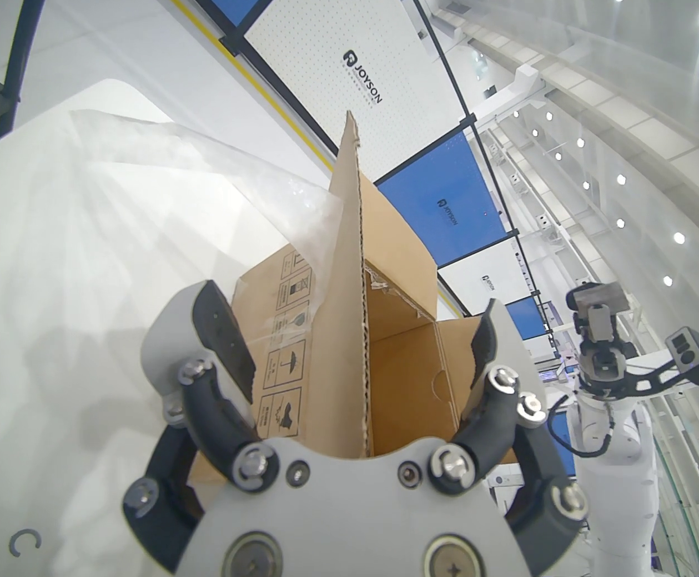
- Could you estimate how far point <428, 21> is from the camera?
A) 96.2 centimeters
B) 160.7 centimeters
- B)
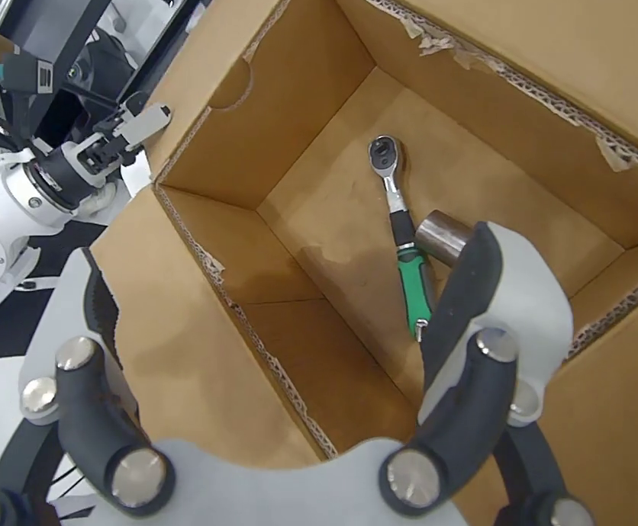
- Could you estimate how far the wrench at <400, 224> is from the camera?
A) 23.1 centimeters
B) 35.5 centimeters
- B)
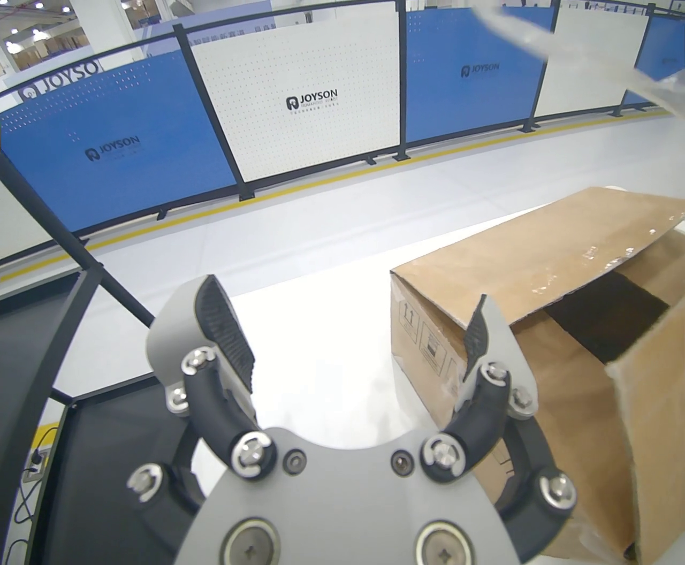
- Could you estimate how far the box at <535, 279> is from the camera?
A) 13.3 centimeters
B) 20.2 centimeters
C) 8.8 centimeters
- B)
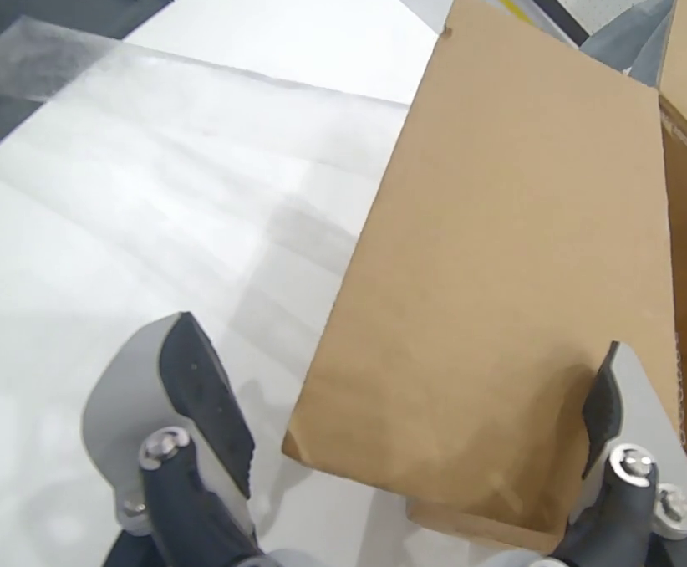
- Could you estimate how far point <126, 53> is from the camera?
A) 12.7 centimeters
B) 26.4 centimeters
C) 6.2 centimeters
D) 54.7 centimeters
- B)
